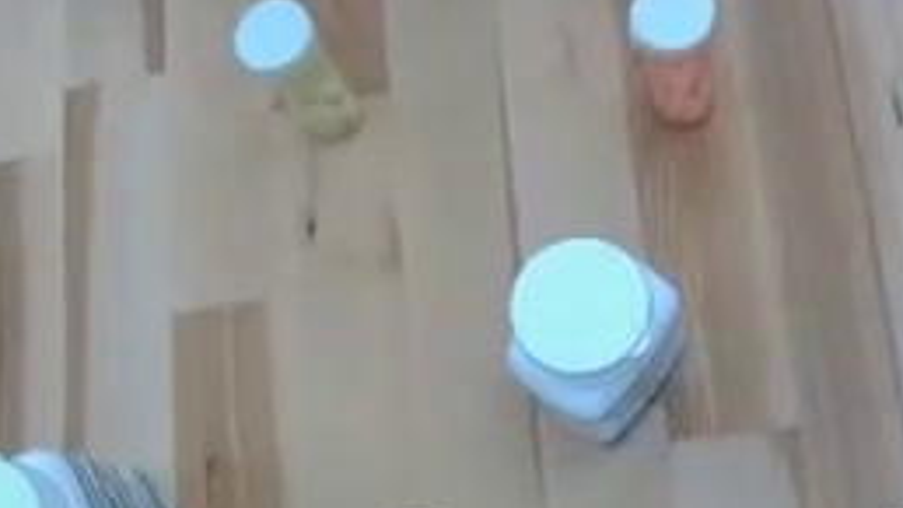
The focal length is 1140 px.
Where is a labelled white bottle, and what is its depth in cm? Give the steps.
Location: (600, 338)
Endpoints: (541, 400), (638, 263)
Size in the image = √((638 − 541)² + (400 − 263)²) = 168 px
Real size ≈ 4.9 cm
Distance from the camera = focal length × real size / size in the image = 1140 × 4.9 / 168 = 33.2 cm
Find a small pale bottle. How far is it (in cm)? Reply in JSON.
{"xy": [281, 54], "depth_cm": 37.1}
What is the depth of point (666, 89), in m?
0.38
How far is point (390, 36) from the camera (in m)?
0.44
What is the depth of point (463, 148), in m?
0.42
